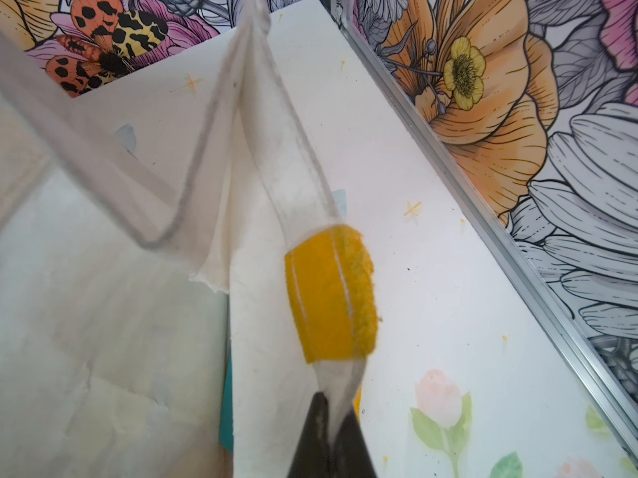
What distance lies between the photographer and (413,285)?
0.277m

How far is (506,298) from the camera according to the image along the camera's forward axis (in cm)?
26.7

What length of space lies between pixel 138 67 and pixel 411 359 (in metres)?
0.495

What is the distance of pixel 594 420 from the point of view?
23.4 cm

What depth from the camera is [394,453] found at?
0.233 m

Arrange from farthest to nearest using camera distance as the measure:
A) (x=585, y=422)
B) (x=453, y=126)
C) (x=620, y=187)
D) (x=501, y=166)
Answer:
1. (x=453, y=126)
2. (x=501, y=166)
3. (x=585, y=422)
4. (x=620, y=187)

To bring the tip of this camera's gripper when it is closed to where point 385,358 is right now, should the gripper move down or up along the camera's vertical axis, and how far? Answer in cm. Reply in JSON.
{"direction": "down", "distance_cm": 5.6}

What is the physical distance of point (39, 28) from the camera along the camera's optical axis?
1.019 ft

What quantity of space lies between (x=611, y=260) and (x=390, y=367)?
0.743 feet

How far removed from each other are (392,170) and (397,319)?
0.161 m

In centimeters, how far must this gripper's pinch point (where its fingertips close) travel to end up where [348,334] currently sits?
2.6

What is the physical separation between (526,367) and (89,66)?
1.963 ft

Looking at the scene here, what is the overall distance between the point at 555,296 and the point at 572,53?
0.241 metres

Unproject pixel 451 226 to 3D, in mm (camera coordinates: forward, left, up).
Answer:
(292, -147, 12)

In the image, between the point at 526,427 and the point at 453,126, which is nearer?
the point at 526,427

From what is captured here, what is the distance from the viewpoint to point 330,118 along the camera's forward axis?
351 millimetres

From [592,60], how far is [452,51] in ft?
0.471

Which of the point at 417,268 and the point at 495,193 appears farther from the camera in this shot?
the point at 495,193

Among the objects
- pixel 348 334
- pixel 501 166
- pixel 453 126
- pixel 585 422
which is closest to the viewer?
pixel 348 334

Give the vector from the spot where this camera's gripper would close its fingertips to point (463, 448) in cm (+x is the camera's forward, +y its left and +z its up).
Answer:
(13.9, -12.8, -12.4)

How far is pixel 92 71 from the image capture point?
1.203ft

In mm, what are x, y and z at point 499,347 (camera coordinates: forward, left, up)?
(254, -179, -101)

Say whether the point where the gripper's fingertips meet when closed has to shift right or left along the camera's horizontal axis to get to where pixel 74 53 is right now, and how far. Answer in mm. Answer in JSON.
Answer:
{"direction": "left", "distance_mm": 297}

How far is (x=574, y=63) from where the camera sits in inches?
8.15

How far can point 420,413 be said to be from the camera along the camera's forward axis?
9.51 inches

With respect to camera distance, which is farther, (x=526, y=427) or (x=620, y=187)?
(x=526, y=427)

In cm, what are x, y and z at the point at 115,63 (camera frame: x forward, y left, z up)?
(37.3, 26.8, 21.6)
